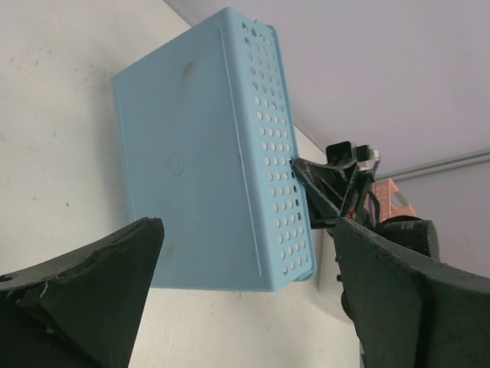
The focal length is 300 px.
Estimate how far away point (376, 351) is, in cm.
9.9
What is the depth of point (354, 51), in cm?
63.1
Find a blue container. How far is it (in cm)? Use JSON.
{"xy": [203, 103], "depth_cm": 30.0}
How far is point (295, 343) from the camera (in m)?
0.617
